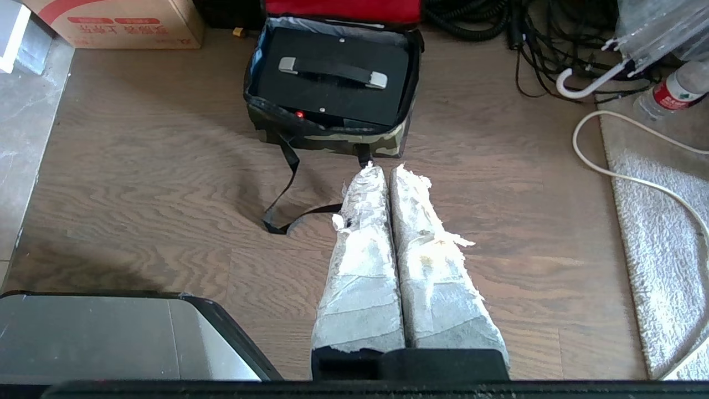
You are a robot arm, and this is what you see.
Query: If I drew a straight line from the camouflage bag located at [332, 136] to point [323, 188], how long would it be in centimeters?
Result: It comes to 15.3 cm.
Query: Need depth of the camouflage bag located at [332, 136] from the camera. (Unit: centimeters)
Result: Maybe 60.6 cm.
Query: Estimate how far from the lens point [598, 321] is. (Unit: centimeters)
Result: Approximately 65.4 cm.
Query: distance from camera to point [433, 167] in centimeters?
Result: It's 73.9 cm away.
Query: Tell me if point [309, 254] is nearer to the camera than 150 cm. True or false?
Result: True.
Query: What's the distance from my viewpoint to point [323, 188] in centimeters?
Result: 73.1 cm, roughly.
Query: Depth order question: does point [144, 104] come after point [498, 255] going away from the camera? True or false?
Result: True.
